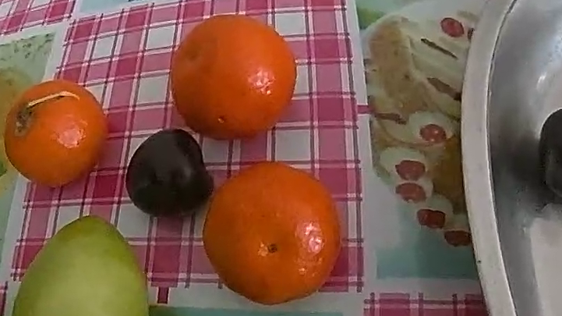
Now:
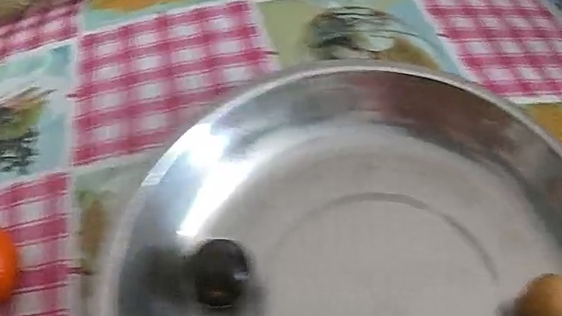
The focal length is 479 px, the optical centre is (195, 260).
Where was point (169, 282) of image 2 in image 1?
[517, 149]
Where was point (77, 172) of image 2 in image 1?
out of view
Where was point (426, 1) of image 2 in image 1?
out of view
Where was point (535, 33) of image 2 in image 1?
out of view
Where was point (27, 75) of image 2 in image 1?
out of view
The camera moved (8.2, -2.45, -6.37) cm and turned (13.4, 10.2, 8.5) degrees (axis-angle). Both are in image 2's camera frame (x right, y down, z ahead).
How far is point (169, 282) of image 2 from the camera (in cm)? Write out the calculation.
Same point in image 1: (517, 149)
Lens distortion: too large to triangulate
Estimated depth ~ 20.4 cm
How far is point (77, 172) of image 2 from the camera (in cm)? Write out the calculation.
Same point in image 1: out of view, so can't triangulate
Estimated depth ~ 25.2 cm
